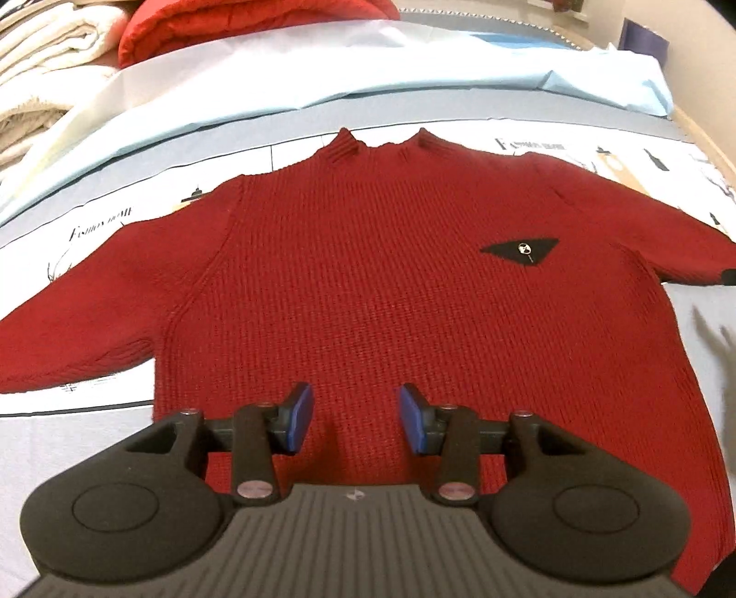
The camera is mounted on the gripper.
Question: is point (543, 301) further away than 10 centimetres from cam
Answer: Yes

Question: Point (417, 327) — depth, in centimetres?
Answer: I'd estimate 24.8 centimetres.

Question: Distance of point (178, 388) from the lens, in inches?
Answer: Somewhere near 8.8 inches.

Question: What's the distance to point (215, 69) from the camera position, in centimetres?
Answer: Around 49.6 centimetres.

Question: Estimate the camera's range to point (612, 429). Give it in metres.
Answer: 0.201 metres, roughly.

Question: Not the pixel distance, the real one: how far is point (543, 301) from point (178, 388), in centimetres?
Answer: Somewhere around 29.6 centimetres.

